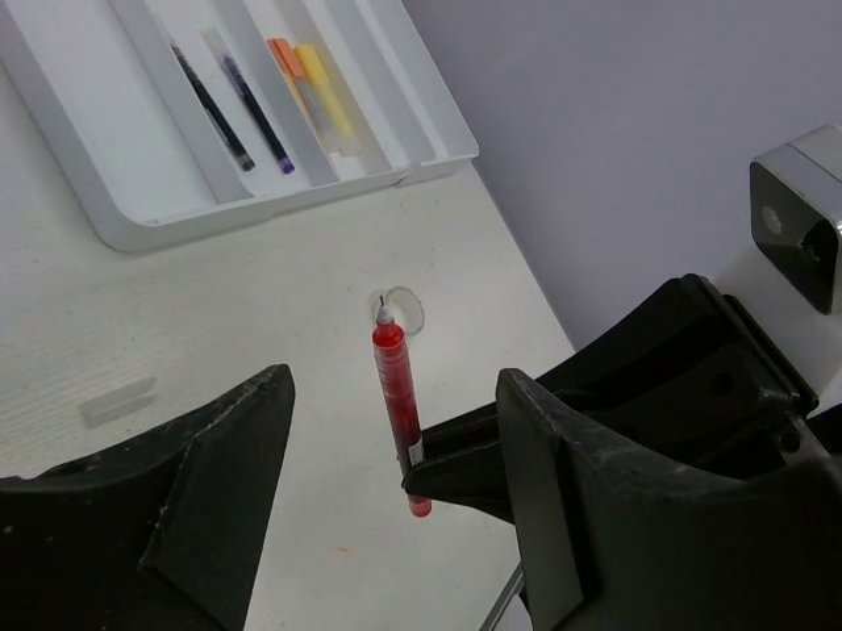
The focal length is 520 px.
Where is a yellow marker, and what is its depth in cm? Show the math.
Location: (317, 75)
Opposite edges: (304, 44), (353, 155)
Span in pixels = √((353 - 304)² + (155 - 44)²) = 121 px
Actual span ≈ 11.8 cm
Distance = focal length × actual span / span in pixels = 520 × 11.8 / 121 = 50.7 cm
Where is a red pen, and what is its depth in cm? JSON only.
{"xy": [390, 338], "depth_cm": 14.1}
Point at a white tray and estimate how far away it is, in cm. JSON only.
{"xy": [155, 180], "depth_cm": 37.3}
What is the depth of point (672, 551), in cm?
5.3
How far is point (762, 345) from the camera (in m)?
0.167
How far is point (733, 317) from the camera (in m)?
0.171
